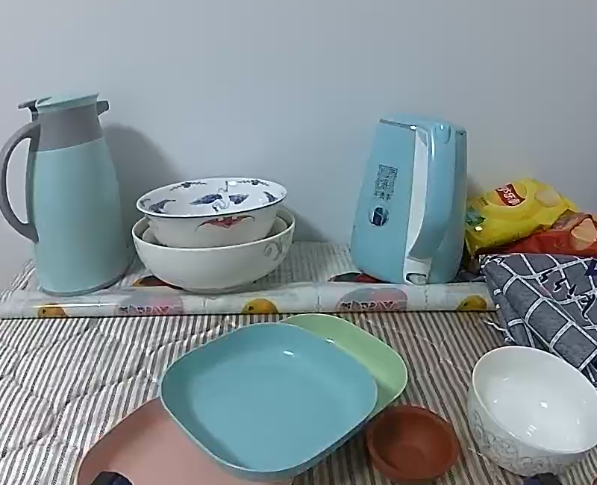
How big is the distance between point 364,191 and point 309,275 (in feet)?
0.419

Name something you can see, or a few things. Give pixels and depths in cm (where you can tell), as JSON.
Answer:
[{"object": "blue plate", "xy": [269, 398], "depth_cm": 33.7}, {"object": "larger white bowl", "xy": [217, 264], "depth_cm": 47.1}, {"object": "green plate", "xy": [374, 354]}, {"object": "blue flask", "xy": [68, 193], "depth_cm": 48.5}, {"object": "patterned bowl", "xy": [213, 208]}, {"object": "blue kettle", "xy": [411, 201], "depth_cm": 51.2}]

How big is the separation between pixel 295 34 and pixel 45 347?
1.594ft

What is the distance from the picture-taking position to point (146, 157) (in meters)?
0.614

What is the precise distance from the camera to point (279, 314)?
49.6 cm

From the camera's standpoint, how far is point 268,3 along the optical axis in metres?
0.551

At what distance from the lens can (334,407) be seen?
32.5 cm

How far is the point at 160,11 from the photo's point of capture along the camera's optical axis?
541mm

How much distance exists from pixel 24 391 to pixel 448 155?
48.5 cm

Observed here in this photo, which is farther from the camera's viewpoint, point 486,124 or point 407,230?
point 486,124

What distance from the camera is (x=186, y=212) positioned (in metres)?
0.604

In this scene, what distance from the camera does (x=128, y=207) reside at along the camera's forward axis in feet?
2.090

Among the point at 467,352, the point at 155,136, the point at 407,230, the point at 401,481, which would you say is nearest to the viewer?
the point at 401,481

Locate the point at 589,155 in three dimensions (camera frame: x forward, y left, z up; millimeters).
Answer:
(663, -483, 175)

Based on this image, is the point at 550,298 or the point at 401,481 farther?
the point at 550,298

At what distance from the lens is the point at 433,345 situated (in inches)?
18.15

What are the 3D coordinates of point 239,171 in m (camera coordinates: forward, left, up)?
(0.638, 0.082, 0.101)

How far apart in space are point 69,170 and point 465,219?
1.658 feet
